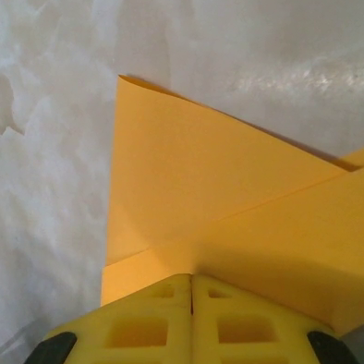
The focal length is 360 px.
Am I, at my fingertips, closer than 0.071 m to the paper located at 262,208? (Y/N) Y.
